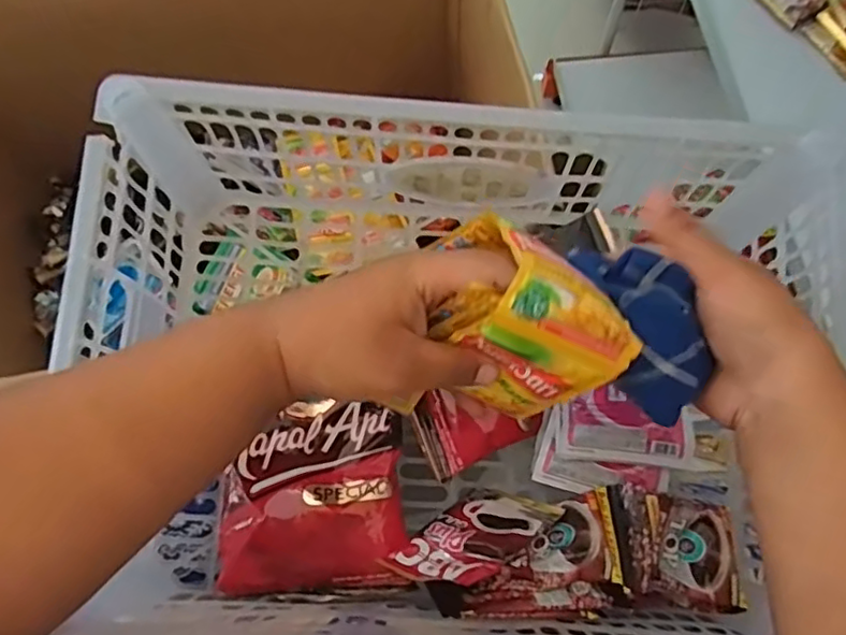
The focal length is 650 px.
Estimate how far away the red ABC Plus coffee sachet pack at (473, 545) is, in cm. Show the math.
Edge pixels: (384, 563), (562, 509)
Physical size ≈ 12.3 cm
Size in the image = sqrt((562 - 384)^2 + (563 - 509)^2) = 186 px
Depth = focal length * physical size / size in the image = 650 * 12.3 / 186 = 43.0 cm
